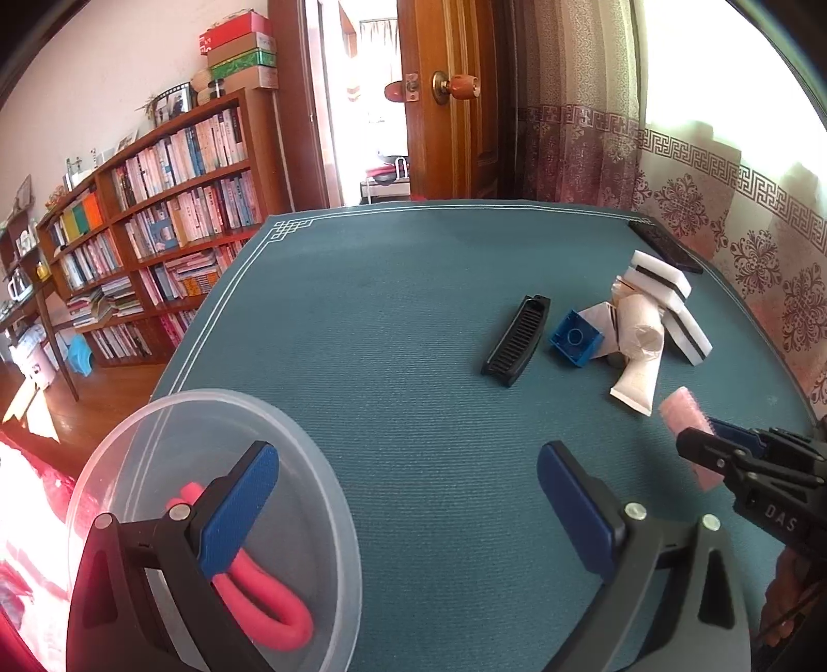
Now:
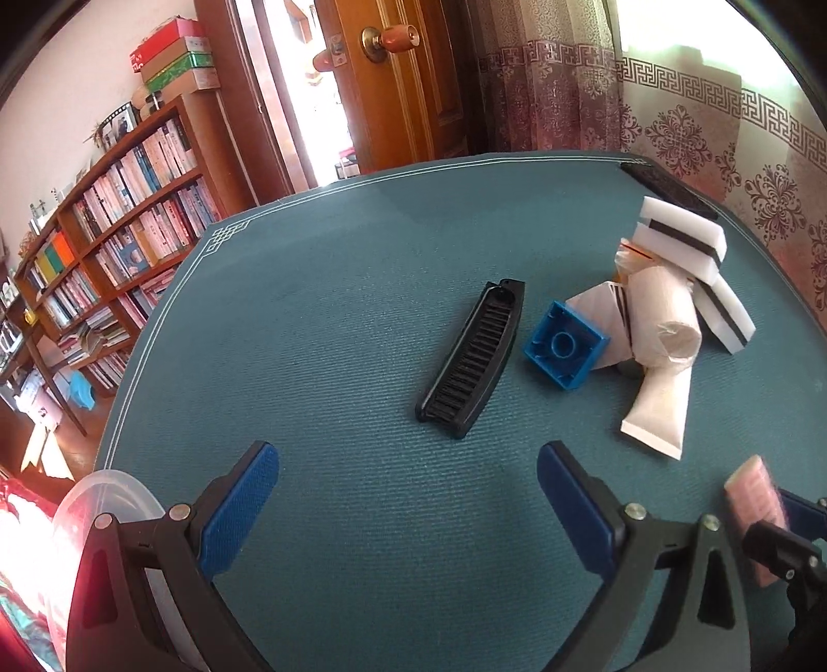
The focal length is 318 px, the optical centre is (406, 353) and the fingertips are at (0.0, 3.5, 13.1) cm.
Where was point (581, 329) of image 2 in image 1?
[587, 328]
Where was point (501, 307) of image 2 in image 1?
[534, 312]
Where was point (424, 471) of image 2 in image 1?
[486, 405]
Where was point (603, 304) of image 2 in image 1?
[602, 315]
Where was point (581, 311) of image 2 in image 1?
[587, 317]
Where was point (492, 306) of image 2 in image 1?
[529, 311]
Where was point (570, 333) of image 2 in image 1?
[580, 329]
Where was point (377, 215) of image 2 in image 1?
[434, 236]
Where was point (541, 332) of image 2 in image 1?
[561, 328]
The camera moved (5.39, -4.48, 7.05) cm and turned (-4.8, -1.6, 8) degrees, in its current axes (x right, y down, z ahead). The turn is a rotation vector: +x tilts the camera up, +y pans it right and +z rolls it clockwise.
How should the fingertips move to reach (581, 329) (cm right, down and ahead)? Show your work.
Match in image 1: (587, 328)
Lens distortion: too large to triangulate
Estimated depth: about 13.6 cm
Right of the camera: about 8.4 cm
Down from the camera: about -1.1 cm
Offset = (right, down, depth) - fingertips = (8.4, -1.1, 13.6) - (0.0, 3.5, 13.1) = (8.4, -4.6, 0.5) cm
If I closed now, would that point be between the fingertips? no
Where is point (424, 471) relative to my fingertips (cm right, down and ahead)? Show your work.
Match in image 1: (486, 405)
Lens distortion: small
Without the rotation = (486, 405) rotated by (4.8, 1.6, -8) degrees = (499, 366)
Shift in y = 366 - 471 = -105 px
Pixels from centre = 366 - 353 = 13 px
Depth = (focal length * move down - pixels from centre * move ahead) / shift = (318 * (-4.48) - 13 * 7.05) / (-105) = (-1424.64 - 91.65) / (-105) = -1516.29 / (-105) = 14.4 cm
Right of the camera: about 0.8 cm
Down from the camera: about 5.7 cm
Offset = (right, down, depth) - fingertips = (0.8, 5.7, 14.4) - (0.0, 3.5, 13.1) = (0.8, 2.2, 1.3) cm
If I closed now, would that point be between the fingertips? no
